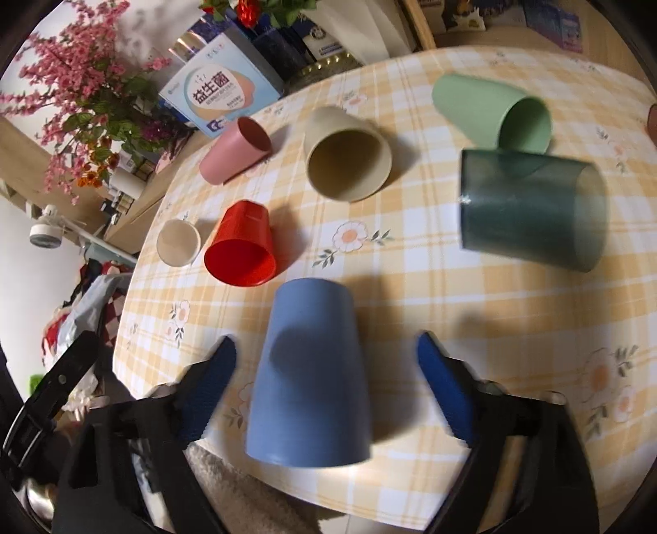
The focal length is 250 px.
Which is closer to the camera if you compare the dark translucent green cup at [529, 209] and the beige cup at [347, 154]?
The dark translucent green cup
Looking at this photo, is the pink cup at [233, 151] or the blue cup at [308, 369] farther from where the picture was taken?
The pink cup
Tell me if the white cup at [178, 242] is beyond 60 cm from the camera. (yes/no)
No
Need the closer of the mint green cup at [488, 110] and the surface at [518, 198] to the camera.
The surface at [518, 198]
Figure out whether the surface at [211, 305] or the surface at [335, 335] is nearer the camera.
The surface at [335, 335]
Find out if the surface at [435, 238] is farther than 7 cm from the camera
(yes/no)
Yes
